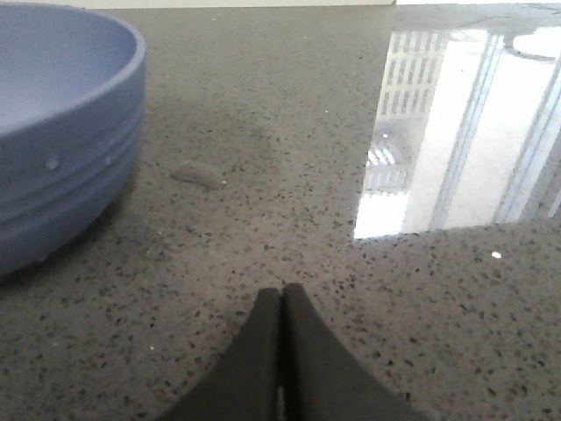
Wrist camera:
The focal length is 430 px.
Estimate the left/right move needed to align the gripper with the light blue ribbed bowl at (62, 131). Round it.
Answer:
7 cm left
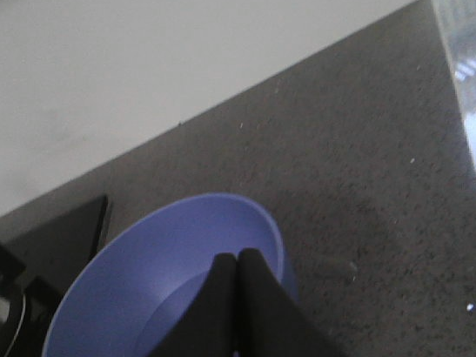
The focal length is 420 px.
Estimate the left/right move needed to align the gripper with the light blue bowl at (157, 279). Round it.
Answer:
6 cm left
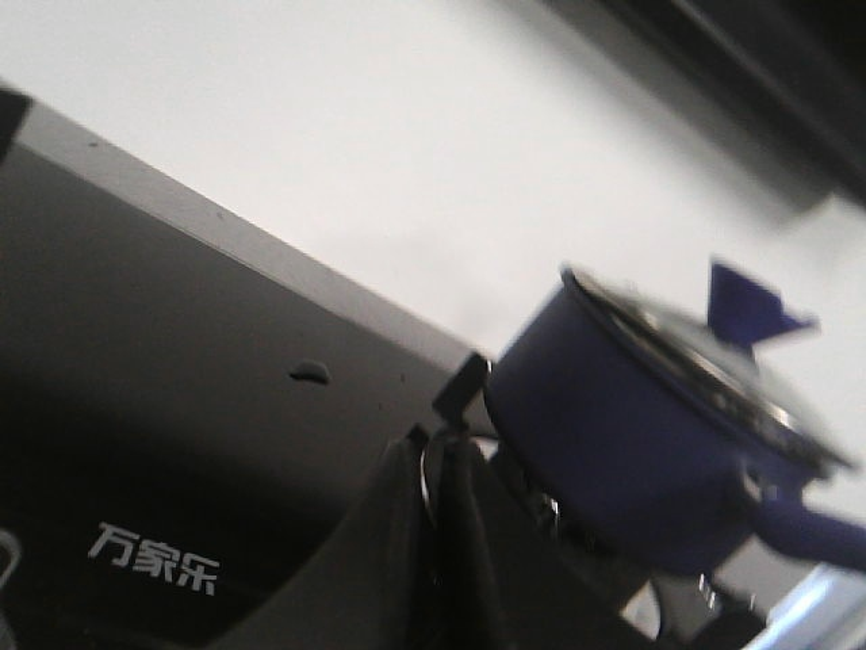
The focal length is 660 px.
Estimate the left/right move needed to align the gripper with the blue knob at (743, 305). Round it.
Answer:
16 cm right
